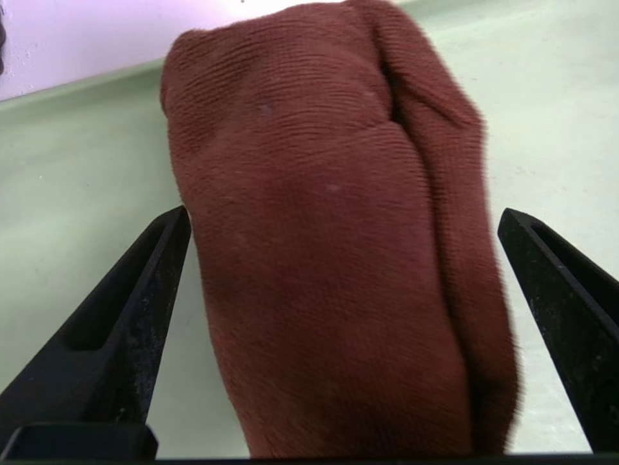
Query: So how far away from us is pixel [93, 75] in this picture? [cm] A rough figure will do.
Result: 15 cm
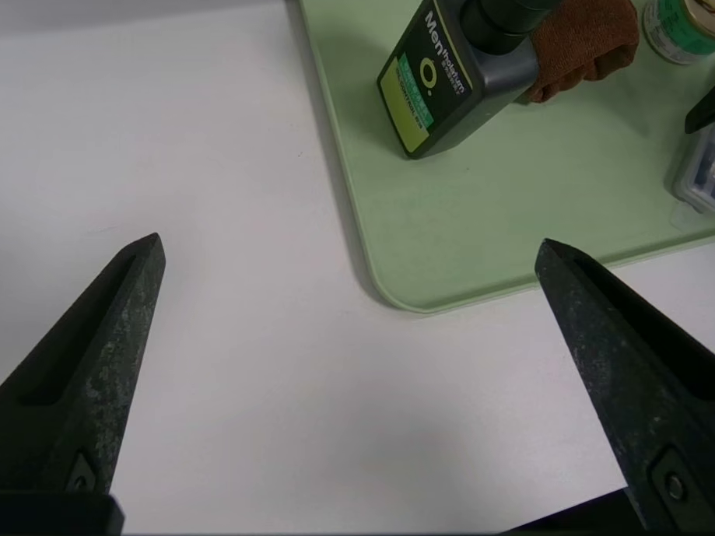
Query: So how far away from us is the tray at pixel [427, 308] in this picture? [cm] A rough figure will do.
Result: 32 cm
